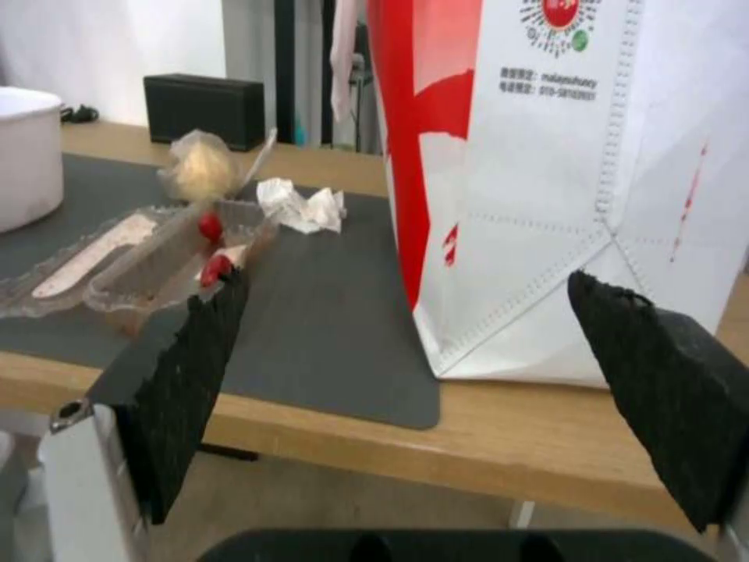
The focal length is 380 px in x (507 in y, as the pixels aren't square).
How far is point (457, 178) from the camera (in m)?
0.25
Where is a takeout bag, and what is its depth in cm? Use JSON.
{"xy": [566, 135], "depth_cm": 23.2}
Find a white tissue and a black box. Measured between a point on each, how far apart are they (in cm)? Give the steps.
White tissue: pixel (316, 213), depth ~ 48.5 cm
Black box: pixel (225, 108), depth ~ 74.3 cm
Gap across the image ~ 29.0 cm
Depth gap = 74.3 - 48.5 = 25.8 cm
Total distance = sqrt(gap across the image**2 + depth gap**2) = sqrt(29.0**2 + 25.8**2) = 38.8 cm
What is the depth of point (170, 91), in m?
0.74
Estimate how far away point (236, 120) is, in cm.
74.9
